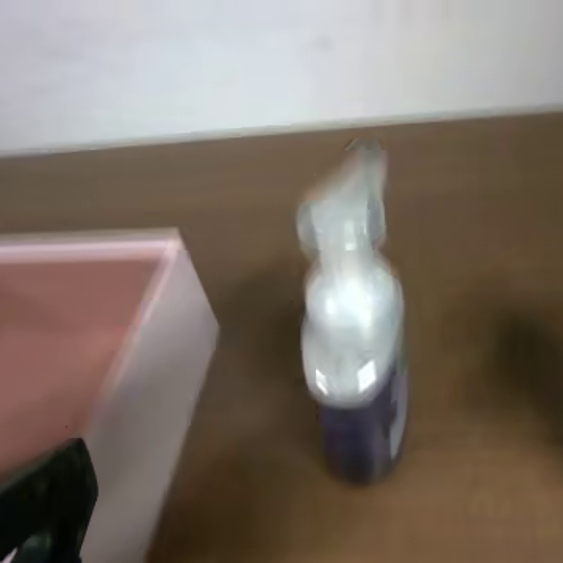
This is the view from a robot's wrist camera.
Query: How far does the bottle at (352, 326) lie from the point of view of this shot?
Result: The bottle at (352, 326) lies at roughly 21.3 cm from the camera.
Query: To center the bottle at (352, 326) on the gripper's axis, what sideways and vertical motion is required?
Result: In the gripper's frame, pointing the fingers straight at the bottle at (352, 326) calls for a shift of 0.6 cm to the right and 3.5 cm down.
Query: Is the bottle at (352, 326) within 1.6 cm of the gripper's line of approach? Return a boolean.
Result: false
